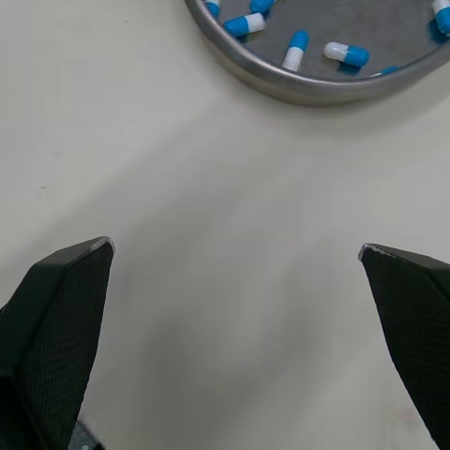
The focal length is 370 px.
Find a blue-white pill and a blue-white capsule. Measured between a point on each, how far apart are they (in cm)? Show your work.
Blue-white pill: at (299, 41), depth ≈ 16.6 cm
Blue-white capsule: at (353, 55), depth ≈ 16.3 cm
Difference across the image ≈ 2.5 cm
Depth difference = 16.6 − 16.3 = 0.3 cm
Distance = √(difference across the image² + depth difference²) = √(2.5² + 0.3²) = 2.5 cm
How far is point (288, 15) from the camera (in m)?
0.172
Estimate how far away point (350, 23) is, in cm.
17.5
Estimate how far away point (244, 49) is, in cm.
14.3
